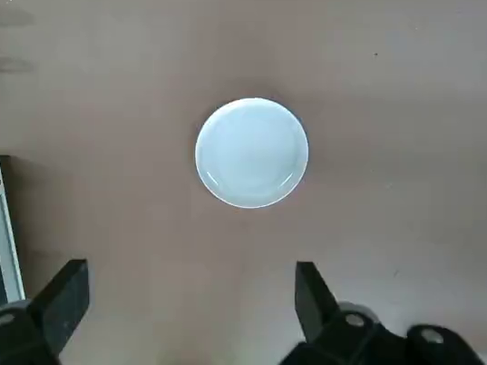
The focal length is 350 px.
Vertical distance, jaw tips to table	44.5 cm.
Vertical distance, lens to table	58.5 cm.
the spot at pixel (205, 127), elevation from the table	1.6 cm.
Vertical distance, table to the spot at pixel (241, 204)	1.6 cm.
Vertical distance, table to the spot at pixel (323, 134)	0.0 cm.
